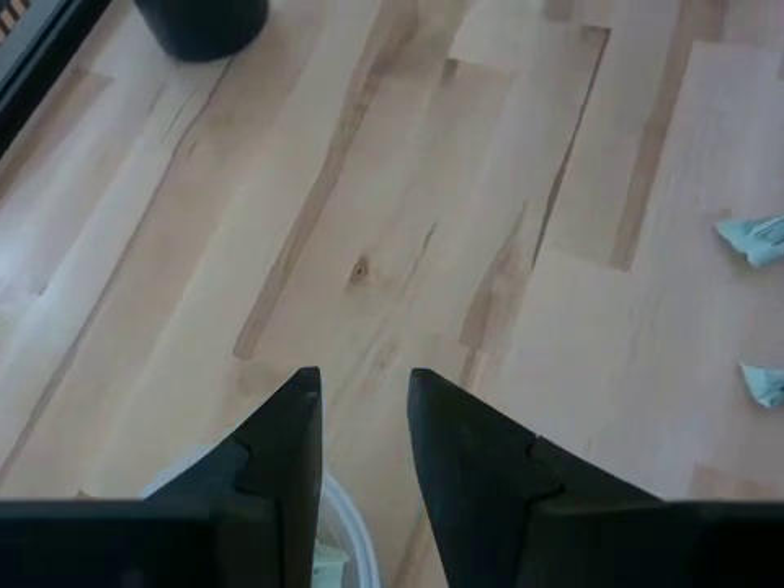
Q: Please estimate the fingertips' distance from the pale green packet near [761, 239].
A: 9.5 inches
